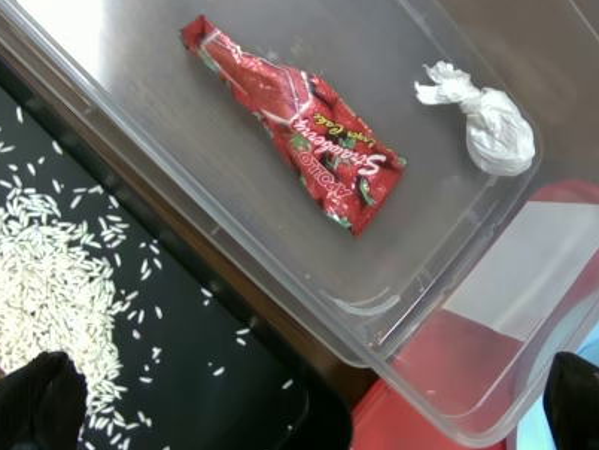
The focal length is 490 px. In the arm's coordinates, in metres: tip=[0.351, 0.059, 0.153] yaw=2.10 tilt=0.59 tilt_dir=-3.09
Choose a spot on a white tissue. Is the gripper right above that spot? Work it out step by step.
White tissue: at (501, 148)
Spot straight below the gripper: (220, 291)
Offset right in the image ≈ 0.150 m
Offset up in the image ≈ 0.078 m
Image right, in the arm's axes = (cos(yaw), sin(yaw)) = (cos(2.10), sin(2.10)) = (-0.505, 0.863)
Image up, in the arm's axes = (-sin(yaw), cos(yaw)) = (-0.863, -0.505)
Move = offset right × image right + offset up × image up = 0.150 × (-0.505, 0.863) + 0.078 × (-0.863, -0.505) = (-0.143, 0.090) m
Goal = tip + move = (0.351, 0.059) + (-0.143, 0.090) = (0.208, 0.149) m
Distance to move = √((-0.143)² + 0.090²) = 0.169 m
Lined up (within 0.02 m)? 0.169 ≥ 0.02, so no
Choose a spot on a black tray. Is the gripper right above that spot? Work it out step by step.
Black tray: at (230, 416)
Spot straight below the gripper: (220, 291)
Offset right in the image ≈ 0.007 m
Offset up in the image ≈ -0.064 m
Image right, in the arm's axes = (cos(yaw), sin(yaw)) = (cos(2.10), sin(2.10)) = (-0.505, 0.863)
Image up, in the arm's axes = (-sin(yaw), cos(yaw)) = (-0.863, -0.505)
Move = offset right × image right + offset up × image up = 0.007 × (-0.505, 0.863) + (-0.064) × (-0.863, -0.505) = (0.052, 0.038) m
Goal = tip + move = (0.351, 0.059) + (0.052, 0.038) = (0.403, 0.097) m
Distance to move = √(0.052² + 0.038²) = 0.064 m
Lined up (within 0.02 m)? 0.064 ≥ 0.02, so no
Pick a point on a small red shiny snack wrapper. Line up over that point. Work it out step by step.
Small red shiny snack wrapper: at (349, 167)
Spot straight below the gripper: (220, 291)
Offset right in the image ≈ 0.066 m
Offset up in the image ≈ 0.066 m
Image right, in the arm's axes = (cos(yaw), sin(yaw)) = (cos(2.10), sin(2.10)) = (-0.505, 0.863)
Image up, in the arm's axes = (-sin(yaw), cos(yaw)) = (-0.863, -0.505)
Move = offset right × image right + offset up × image up = 0.066 × (-0.505, 0.863) + 0.066 × (-0.863, -0.505) = (-0.090, 0.024) m
Goal = tip + move = (0.351, 0.059) + (-0.090, 0.024) = (0.261, 0.083) m
Distance to move = √((-0.090)² + 0.024²) = 0.093 m
Already lined up (within 0.02 m)? 0.093 ≥ 0.02, so no
